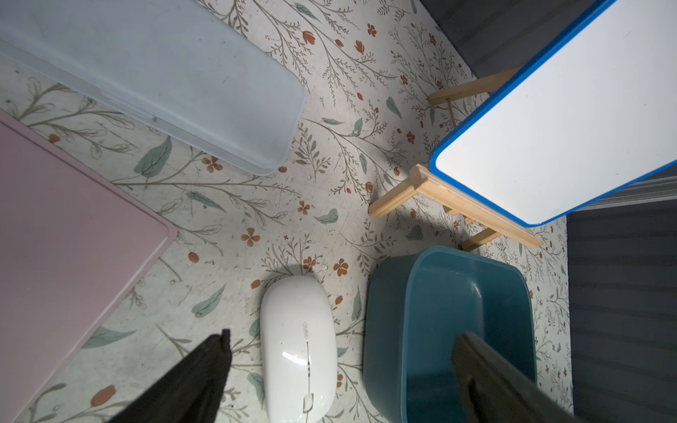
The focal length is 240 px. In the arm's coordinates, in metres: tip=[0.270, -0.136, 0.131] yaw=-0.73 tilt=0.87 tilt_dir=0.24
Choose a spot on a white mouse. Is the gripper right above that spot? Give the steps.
White mouse: at (297, 320)
Where the gripper would land: (262, 308)
Gap right in the image ≈ 0.022 m
Gap up in the image ≈ -0.008 m
Image right, in the arm's axes = (cos(yaw), sin(yaw)) = (cos(-0.73), sin(-0.73)) = (0.745, -0.667)
Image up, in the arm's axes = (-sin(yaw), cos(yaw)) = (0.667, 0.745)
Move = gap right × image right + gap up × image up = 0.022 × (0.745, -0.667) + (-0.008) × (0.667, 0.745) = (0.011, -0.021) m
New position = tip + move = (0.270, -0.136) + (0.011, -0.021) = (0.281, -0.157) m
Length of the move = √(0.011² + (-0.021)²) = 0.024 m
Lined up (within 0.02 m)? 0.024 ≥ 0.02, so no
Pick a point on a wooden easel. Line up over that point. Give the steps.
Wooden easel: at (421, 182)
Where the gripper would land: (262, 308)
Gap right in the image ≈ 0.104 m
Gap up in the image ≈ 0.091 m
Image right, in the arm's axes = (cos(yaw), sin(yaw)) = (cos(-0.73), sin(-0.73)) = (0.745, -0.667)
Image up, in the arm's axes = (-sin(yaw), cos(yaw)) = (0.667, 0.745)
Move = gap right × image right + gap up × image up = 0.104 × (0.745, -0.667) + 0.091 × (0.667, 0.745) = (0.138, -0.002) m
New position = tip + move = (0.270, -0.136) + (0.138, -0.002) = (0.408, -0.138) m
Length of the move = √(0.138² + (-0.002)²) = 0.138 m
Lined up to begin with (within 0.02 m)? 0.138 ≥ 0.02, so no
